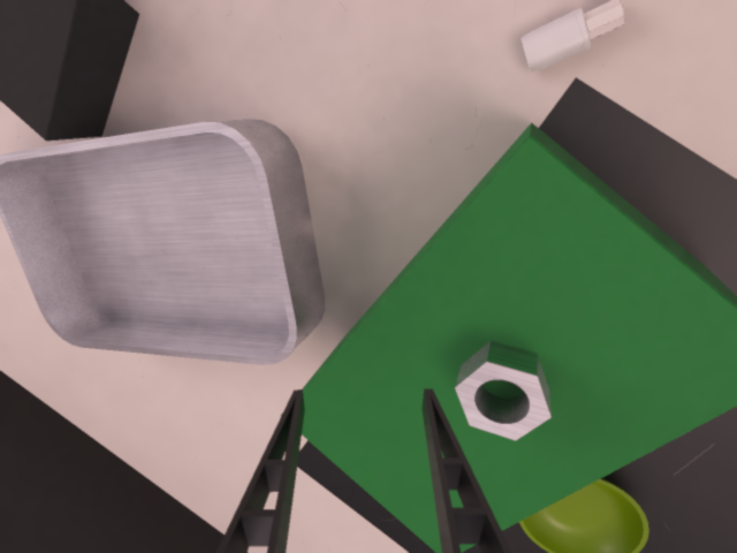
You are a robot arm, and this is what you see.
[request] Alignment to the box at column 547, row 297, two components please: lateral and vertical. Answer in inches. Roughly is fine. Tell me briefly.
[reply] Slide 3 in to the right and 0 in up.
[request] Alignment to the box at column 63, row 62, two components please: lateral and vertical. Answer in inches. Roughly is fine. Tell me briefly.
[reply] Slide 7 in to the left and 3 in up.
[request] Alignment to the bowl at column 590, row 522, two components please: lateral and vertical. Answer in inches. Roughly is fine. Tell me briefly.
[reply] Slide 6 in to the right and 8 in down.
